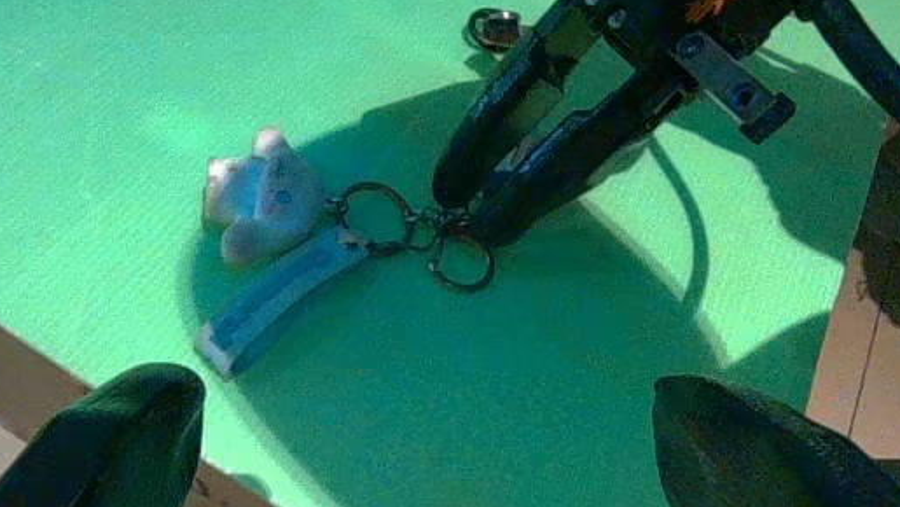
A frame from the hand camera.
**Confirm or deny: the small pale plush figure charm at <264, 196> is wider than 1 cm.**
yes

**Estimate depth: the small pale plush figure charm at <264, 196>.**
21.5 cm

